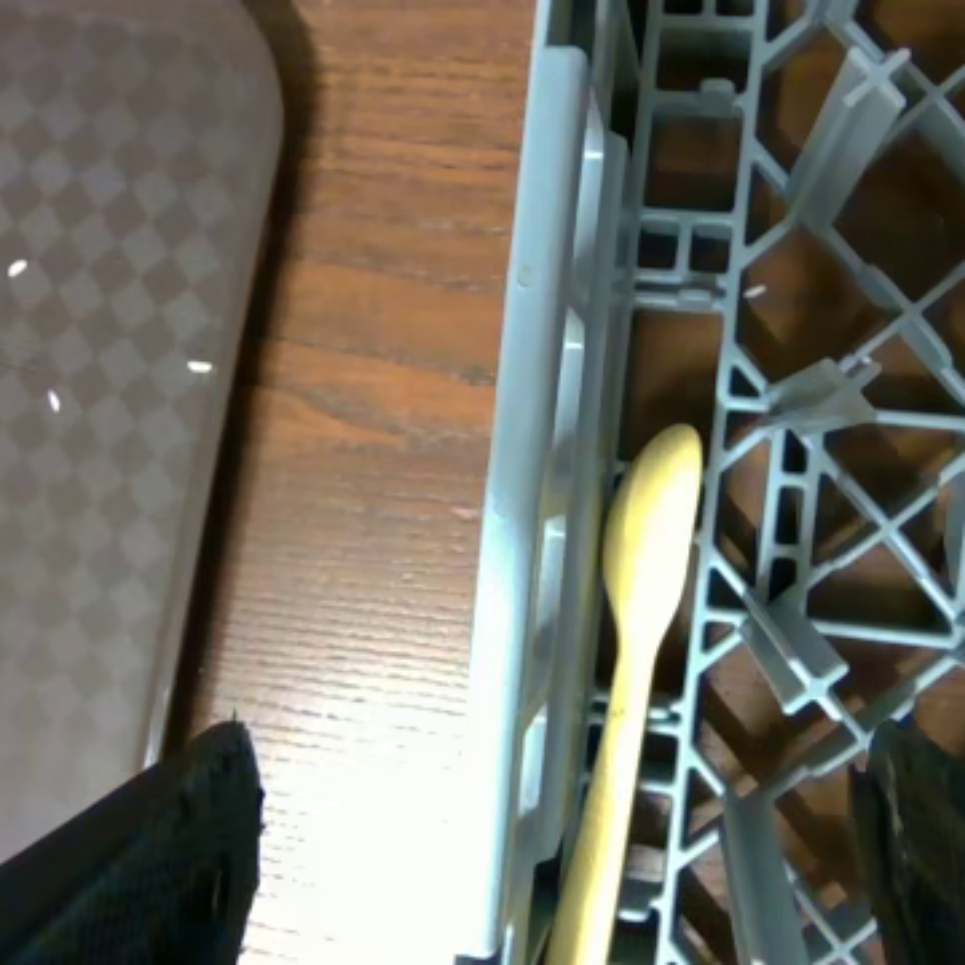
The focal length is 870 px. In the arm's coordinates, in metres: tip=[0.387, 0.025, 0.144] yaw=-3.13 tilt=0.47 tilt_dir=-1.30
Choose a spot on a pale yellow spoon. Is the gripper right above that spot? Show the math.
Pale yellow spoon: pixel (647, 537)
Going straight down, the gripper lands at: (612, 629)
Error right in the picture: about 0.008 m
Error up in the picture: about 0.023 m
Picture right, in the arm's axes = (cos(yaw), sin(yaw)) = (cos(-3.13), sin(-3.13)) = (-1.000, -0.012)
Picture up, in the arm's axes = (-sin(yaw), cos(yaw)) = (0.012, -1.000)
Move = error right * picture right + error up * picture up = 0.008 * (-1.000, -0.012) + 0.023 * (0.012, -1.000) = (-0.008, -0.023) m
New position = tip + move = (0.387, 0.025) + (-0.008, -0.023) = (0.379, 0.002) m
Length of the move = sqrt((-0.008)^2 + (-0.023)^2) = 0.024 m
Lined up (within 0.02 m)? 0.024 >= 0.02, so no
